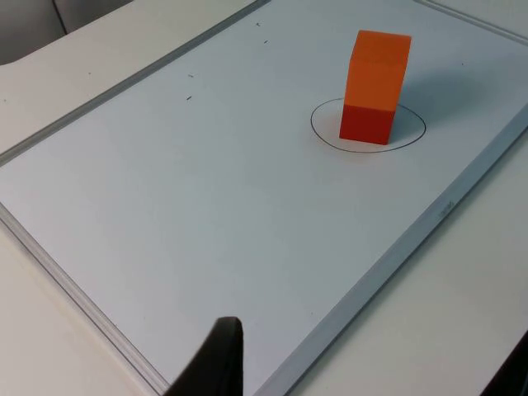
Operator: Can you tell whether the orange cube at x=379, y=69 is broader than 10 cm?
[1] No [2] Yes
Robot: 1
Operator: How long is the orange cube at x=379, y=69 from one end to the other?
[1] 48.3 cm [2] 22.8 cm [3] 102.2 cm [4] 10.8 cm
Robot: 4
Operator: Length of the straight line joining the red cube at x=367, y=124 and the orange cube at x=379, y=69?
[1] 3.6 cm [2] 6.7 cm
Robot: 2
